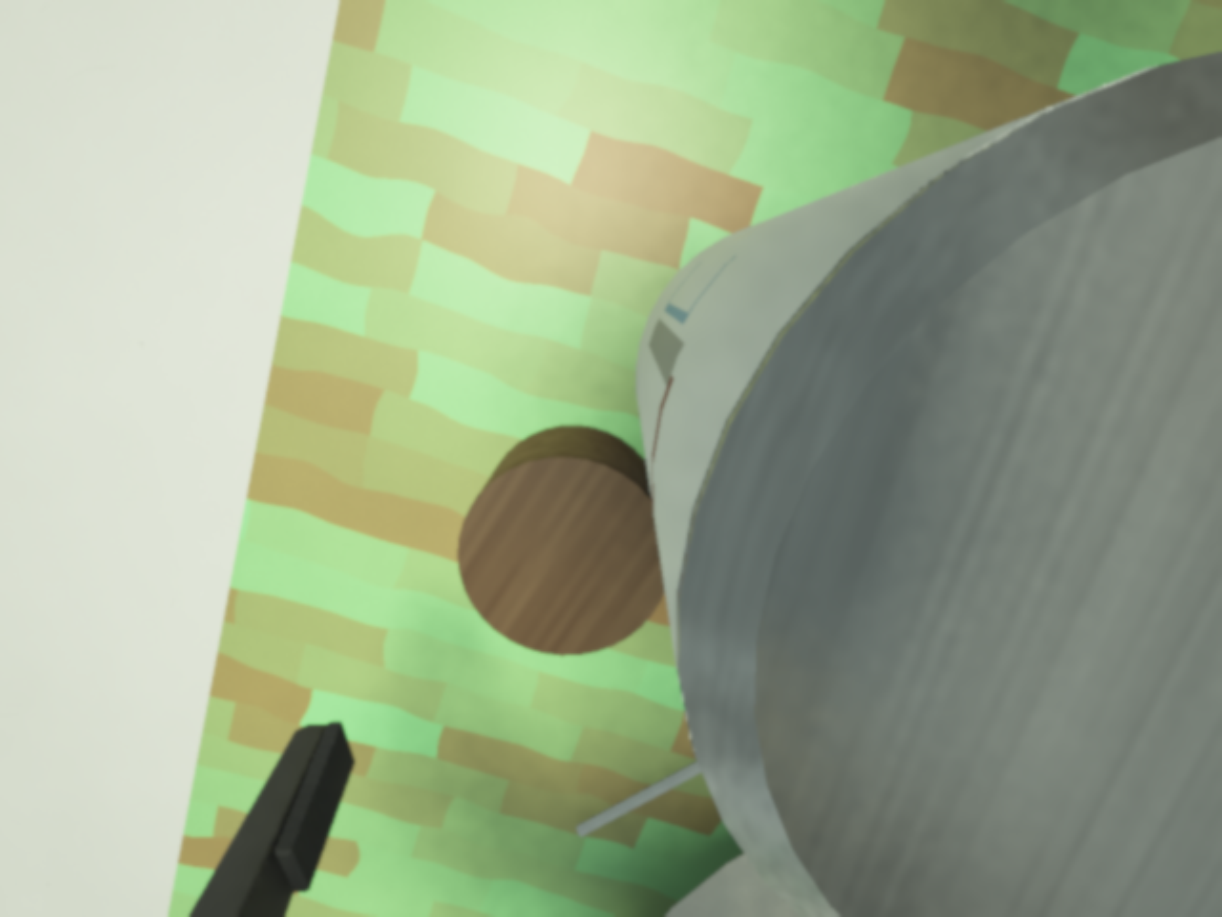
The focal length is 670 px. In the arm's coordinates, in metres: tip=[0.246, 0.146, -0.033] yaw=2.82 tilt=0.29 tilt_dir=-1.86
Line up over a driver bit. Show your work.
Driver bit: pixel (638, 799)
Spot straight below the gripper: (616, 634)
Offset right in the image ≈ 0.006 m
Offset up in the image ≈ -0.065 m
Image right, in the arm's axes = (cos(yaw), sin(yaw)) = (cos(2.82), sin(2.82)) = (-0.949, 0.316)
Image up, in the arm's axes = (-sin(yaw), cos(yaw)) = (-0.316, -0.949)
Move = offset right × image right + offset up × image up = 0.006 × (-0.949, 0.316) + (-0.065) × (-0.316, -0.949) = (0.015, 0.064) m
Goal = tip + move = (0.246, 0.146) + (0.015, 0.064) = (0.261, 0.210) m
Distance to move = √(0.015² + 0.064²) = 0.066 m
Lined up to begin with (within 0.02 m)? 0.066 ≥ 0.02, so no
